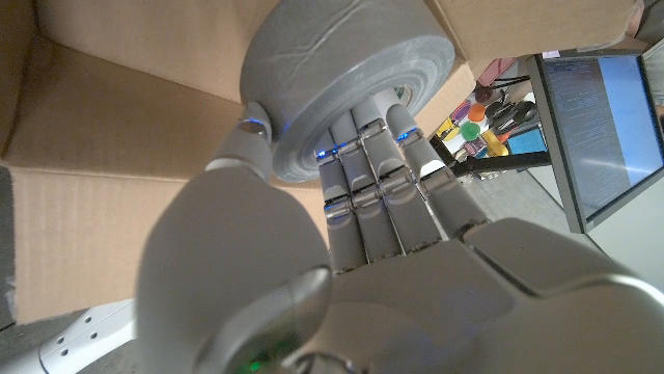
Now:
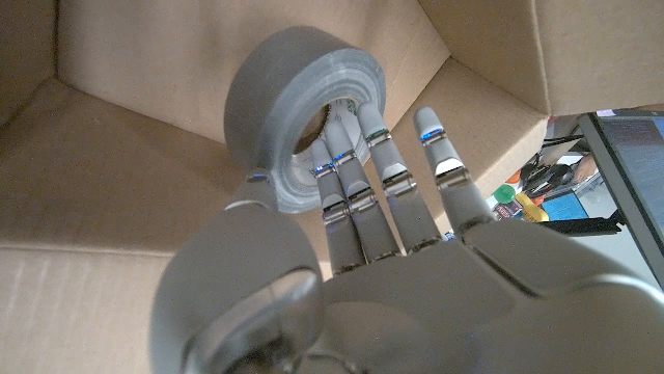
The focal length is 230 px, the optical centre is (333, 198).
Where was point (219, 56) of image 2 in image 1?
[183, 8]
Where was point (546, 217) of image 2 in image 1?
[506, 152]
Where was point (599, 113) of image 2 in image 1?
[545, 55]
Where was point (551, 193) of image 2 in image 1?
[516, 130]
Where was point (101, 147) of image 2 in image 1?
[98, 96]
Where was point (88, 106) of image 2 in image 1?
[75, 59]
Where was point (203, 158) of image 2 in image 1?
[182, 104]
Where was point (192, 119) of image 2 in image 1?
[166, 68]
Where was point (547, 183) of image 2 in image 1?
[513, 120]
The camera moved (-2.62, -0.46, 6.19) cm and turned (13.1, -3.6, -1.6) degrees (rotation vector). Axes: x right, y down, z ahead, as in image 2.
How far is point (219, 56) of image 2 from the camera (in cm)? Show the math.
Match in image 1: (183, 8)
Lens distortion: small, but non-square pixels can throw off triangulation
Depth ≈ 18.5 cm
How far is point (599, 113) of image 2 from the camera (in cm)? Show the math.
Match in image 1: (545, 55)
Lens distortion: small, but non-square pixels can throw off triangulation
Depth ≈ 44.2 cm
